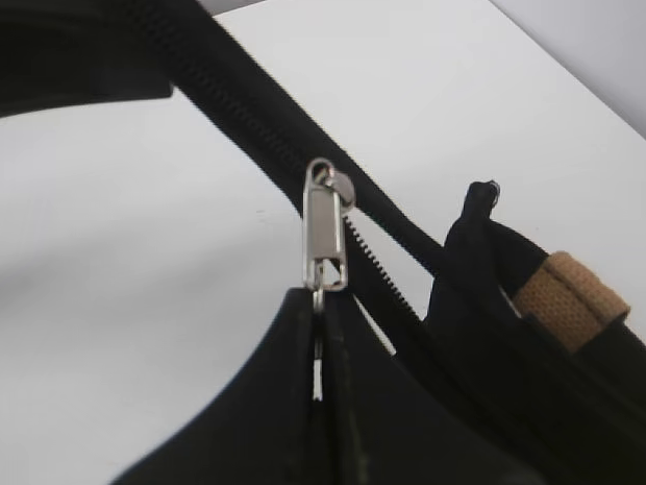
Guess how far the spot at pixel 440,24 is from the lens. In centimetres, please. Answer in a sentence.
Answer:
The range from the camera to the spot at pixel 440,24 is 47.8 cm.
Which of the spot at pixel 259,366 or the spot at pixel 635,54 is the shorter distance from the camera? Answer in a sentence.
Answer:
Between the spot at pixel 259,366 and the spot at pixel 635,54, the one closer to the camera is the spot at pixel 259,366.
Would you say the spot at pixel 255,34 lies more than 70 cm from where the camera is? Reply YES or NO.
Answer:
NO
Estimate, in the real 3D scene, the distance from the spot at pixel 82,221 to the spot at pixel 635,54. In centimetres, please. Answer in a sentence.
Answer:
The segment joining the spot at pixel 82,221 and the spot at pixel 635,54 has a length of 45.8 cm.
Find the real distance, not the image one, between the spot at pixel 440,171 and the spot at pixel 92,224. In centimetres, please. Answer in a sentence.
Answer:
In the real scene, the spot at pixel 440,171 and the spot at pixel 92,224 are separated by 27.2 cm, point to point.
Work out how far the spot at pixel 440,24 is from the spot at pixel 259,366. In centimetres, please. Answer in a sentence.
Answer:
The real-world distance between the spot at pixel 440,24 and the spot at pixel 259,366 is approximately 46.9 cm.
